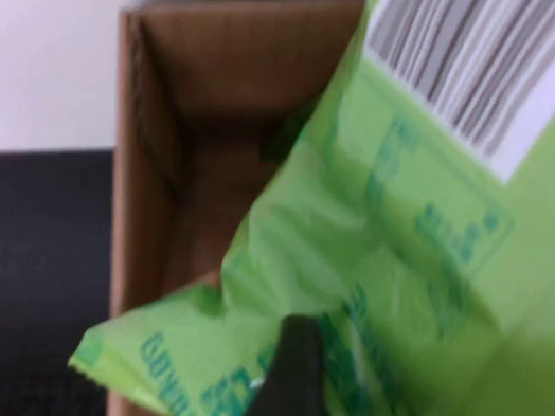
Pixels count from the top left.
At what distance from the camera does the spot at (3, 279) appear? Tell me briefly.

Its depth is about 34.0cm.

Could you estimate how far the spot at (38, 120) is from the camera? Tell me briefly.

Somewhere near 32.6cm.

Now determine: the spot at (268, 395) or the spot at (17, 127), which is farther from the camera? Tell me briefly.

It's the spot at (17, 127).

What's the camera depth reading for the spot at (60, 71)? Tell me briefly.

The spot at (60, 71) sits about 28.4cm away.

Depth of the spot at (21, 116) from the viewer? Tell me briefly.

Roughly 32.3cm.

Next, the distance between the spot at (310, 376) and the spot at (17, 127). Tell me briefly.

Straight line: 28.8cm.

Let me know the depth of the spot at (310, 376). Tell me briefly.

9.0cm, roughly.

